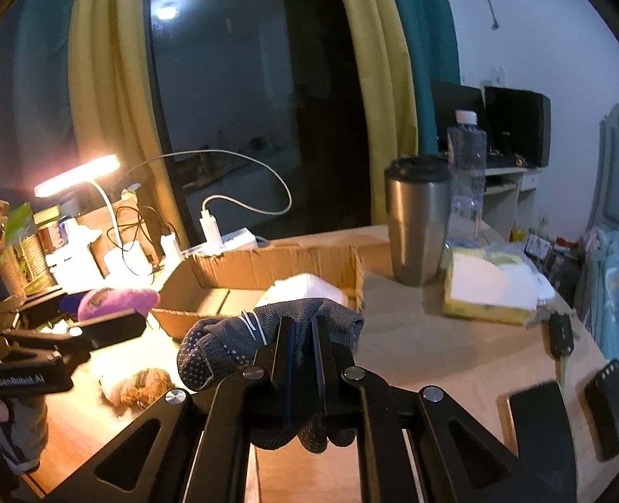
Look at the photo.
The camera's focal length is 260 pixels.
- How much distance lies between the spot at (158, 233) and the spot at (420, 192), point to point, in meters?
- About 0.56 meters.
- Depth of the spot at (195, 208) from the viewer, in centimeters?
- About 75 centimeters.
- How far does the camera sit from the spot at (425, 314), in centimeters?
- About 29 centimeters.
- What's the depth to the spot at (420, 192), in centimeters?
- About 26 centimeters.
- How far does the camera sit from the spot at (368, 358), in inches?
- About 10 inches.
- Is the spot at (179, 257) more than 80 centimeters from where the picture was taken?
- No.
